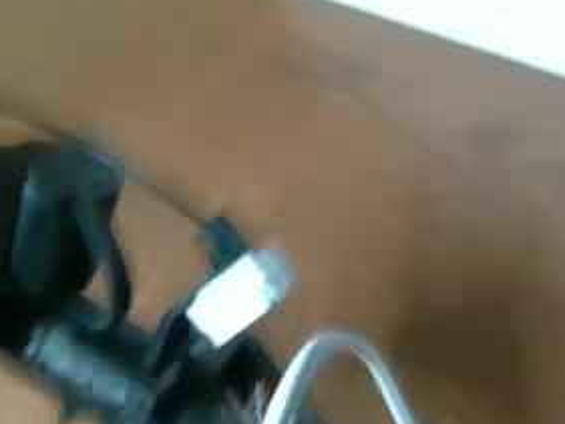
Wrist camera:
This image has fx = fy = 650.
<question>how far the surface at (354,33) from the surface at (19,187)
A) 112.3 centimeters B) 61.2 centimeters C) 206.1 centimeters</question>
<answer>B) 61.2 centimeters</answer>
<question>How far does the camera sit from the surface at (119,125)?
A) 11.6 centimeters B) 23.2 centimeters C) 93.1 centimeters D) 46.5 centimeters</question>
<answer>C) 93.1 centimeters</answer>
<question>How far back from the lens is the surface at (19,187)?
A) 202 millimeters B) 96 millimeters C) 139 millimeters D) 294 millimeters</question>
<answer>D) 294 millimeters</answer>
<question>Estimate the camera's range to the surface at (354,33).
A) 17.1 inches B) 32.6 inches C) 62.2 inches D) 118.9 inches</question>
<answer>B) 32.6 inches</answer>
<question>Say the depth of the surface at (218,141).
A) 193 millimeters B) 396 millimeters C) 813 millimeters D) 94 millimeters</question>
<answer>C) 813 millimeters</answer>
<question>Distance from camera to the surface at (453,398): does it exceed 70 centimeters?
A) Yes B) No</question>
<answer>B) No</answer>
